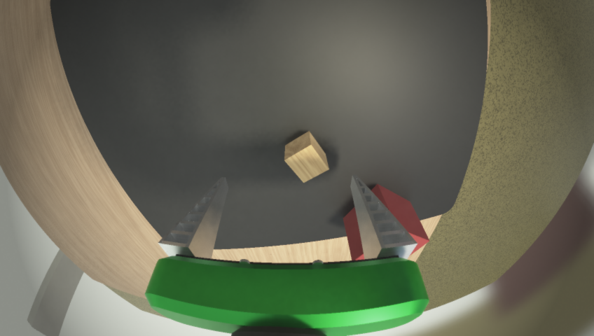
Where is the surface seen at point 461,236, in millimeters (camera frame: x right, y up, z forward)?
(1487, -624, 1449)

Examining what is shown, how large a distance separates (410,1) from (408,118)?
0.097 meters

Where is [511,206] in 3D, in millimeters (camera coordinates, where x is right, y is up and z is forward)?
(2074, -369, 1276)

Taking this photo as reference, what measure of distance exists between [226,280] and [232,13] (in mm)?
156

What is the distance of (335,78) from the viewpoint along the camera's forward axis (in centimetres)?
14.2

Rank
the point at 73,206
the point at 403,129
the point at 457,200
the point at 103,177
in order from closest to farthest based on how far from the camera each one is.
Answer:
the point at 403,129, the point at 103,177, the point at 73,206, the point at 457,200

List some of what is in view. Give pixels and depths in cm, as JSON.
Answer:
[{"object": "block", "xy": [305, 157], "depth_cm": 15.4}]

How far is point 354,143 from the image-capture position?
0.570ft

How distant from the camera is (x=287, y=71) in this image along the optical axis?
13.9 centimetres

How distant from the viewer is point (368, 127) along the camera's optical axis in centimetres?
16.5

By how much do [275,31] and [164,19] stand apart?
86 mm

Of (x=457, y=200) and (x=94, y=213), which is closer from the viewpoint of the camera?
(x=94, y=213)

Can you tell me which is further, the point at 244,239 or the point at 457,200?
the point at 457,200

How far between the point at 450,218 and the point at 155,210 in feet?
5.628

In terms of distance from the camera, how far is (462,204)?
118.7 cm

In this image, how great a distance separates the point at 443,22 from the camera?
0.358ft

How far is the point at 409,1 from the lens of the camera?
10.4 cm

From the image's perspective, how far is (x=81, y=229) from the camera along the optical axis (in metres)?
0.276
